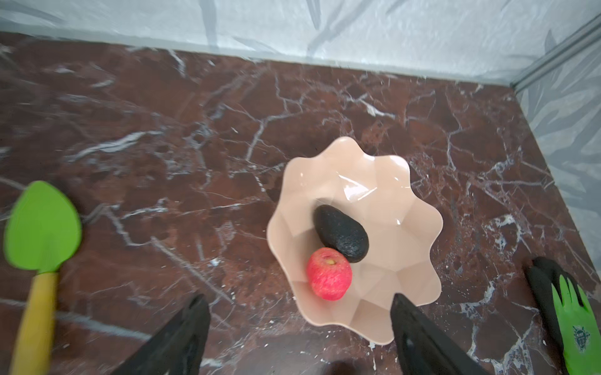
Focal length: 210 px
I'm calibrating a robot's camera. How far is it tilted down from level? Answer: 68 degrees.
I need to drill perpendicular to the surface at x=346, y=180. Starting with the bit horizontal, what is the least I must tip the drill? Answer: 59 degrees.
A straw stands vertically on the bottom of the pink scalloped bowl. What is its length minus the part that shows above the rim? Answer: 5.9 cm.
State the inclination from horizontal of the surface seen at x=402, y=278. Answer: 48 degrees.
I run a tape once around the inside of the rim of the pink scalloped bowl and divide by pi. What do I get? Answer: 23.5 cm.
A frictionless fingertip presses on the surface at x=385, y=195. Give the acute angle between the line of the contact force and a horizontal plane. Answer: 51 degrees.
